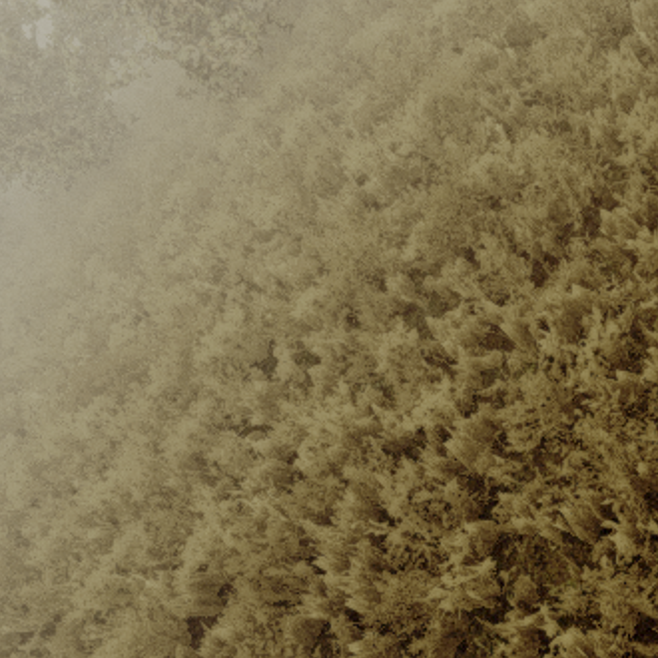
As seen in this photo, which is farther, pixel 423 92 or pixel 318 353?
pixel 423 92

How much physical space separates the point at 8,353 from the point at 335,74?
7.54m

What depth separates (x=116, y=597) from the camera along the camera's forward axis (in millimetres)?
5733

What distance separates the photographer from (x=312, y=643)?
4.51 meters

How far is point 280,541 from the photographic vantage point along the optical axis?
4898 mm

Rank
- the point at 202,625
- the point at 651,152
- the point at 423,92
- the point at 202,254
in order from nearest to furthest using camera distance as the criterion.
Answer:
the point at 651,152
the point at 202,625
the point at 423,92
the point at 202,254

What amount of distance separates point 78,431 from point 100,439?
52 centimetres

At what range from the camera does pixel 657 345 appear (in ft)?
11.8

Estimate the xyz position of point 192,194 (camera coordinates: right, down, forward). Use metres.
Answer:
(-1.83, -1.89, 9.04)

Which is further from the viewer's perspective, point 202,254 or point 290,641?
point 202,254

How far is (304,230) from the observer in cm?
685

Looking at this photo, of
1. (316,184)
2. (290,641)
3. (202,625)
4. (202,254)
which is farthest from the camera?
(202,254)

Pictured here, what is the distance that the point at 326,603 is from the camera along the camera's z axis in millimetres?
4330

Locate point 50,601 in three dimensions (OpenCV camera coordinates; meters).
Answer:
(-2.51, 2.49, 6.46)

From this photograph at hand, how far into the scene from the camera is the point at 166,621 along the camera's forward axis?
204 inches

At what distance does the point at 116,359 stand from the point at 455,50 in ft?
17.4

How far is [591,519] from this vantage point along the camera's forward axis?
3364 mm

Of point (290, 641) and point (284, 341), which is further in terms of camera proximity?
point (284, 341)

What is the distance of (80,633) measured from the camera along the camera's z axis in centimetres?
624

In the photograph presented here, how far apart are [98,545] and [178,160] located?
20.6 feet

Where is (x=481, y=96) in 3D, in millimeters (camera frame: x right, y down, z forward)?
(1405, -2127, 5567)

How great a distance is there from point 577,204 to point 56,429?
631 centimetres

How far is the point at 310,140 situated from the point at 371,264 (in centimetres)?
309
